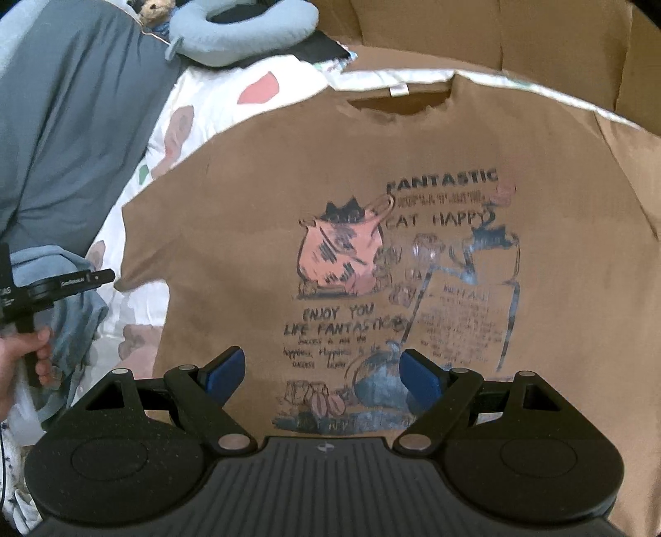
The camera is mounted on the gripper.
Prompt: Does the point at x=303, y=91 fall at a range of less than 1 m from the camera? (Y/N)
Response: Y

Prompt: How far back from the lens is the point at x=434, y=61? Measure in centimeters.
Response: 42.6 cm

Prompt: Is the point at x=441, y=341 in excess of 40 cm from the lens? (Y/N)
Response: N

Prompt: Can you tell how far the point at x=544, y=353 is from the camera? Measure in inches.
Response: 7.7 in

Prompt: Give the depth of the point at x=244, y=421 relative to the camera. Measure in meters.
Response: 0.247 m

